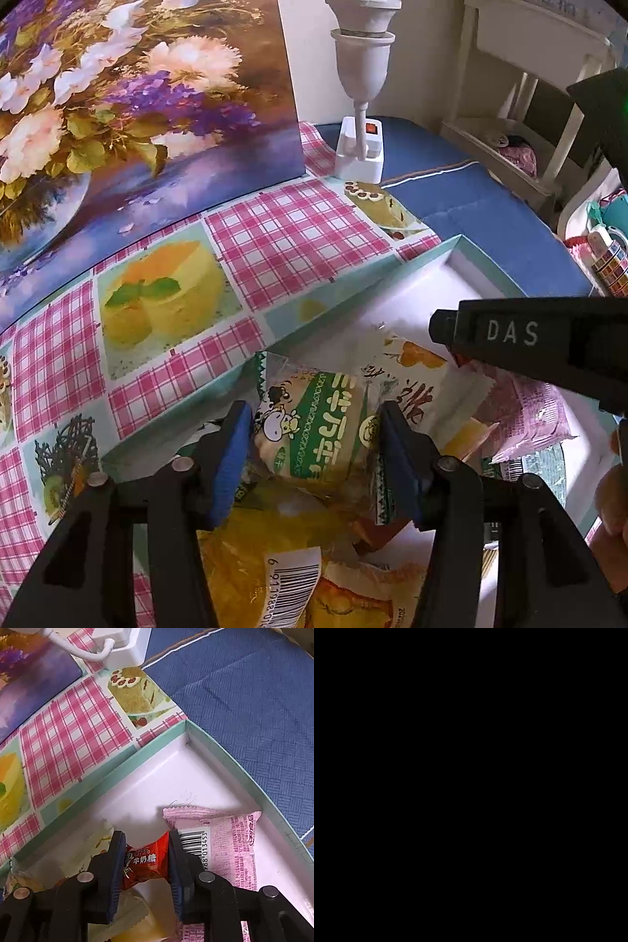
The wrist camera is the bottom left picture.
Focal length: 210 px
Query: Work out which of the pink packet at (228, 849) and the blue cloth at (277, 676) is closer to the camera.
Result: pink packet
Query: Tell which is farther away: the point at (29, 796) or the small red candy packet at (146, 861).
Result: point at (29, 796)
Query: The point at (272, 914) and the point at (10, 751): which is further from the camera?
Result: point at (10, 751)
Query: which is nearer, the point at (28, 688) or the point at (231, 852)
Result: point at (231, 852)
Query: Is the lamp at (125, 635) farther from the camera than the point at (25, 783), or is it the other way around?
Result: point at (25, 783)
Query: From the camera, how far is the point at (281, 705) in cm?
Result: 15.6
Query: What is the Euclidean distance between the pink packet at (228, 849) and the point at (272, 914) in cm?
Result: 5.1
